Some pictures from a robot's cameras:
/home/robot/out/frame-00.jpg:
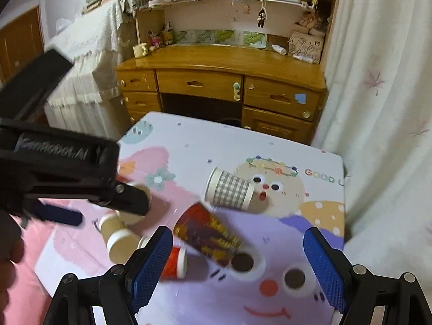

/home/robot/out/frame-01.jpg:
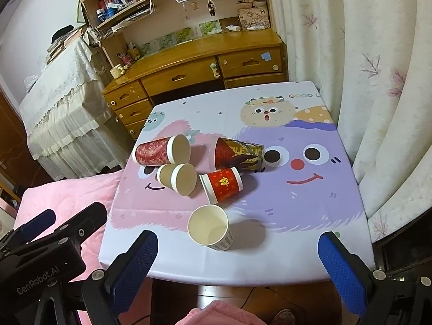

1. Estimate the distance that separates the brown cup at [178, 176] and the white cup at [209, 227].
about 15.8 centimeters
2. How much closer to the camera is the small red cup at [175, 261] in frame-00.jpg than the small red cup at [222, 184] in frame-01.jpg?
12.1 centimeters
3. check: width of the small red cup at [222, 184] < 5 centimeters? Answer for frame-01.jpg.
no
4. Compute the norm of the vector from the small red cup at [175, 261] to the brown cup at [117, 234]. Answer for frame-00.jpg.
about 12.8 centimeters
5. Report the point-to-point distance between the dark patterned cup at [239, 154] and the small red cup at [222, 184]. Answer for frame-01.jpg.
about 8.9 centimeters
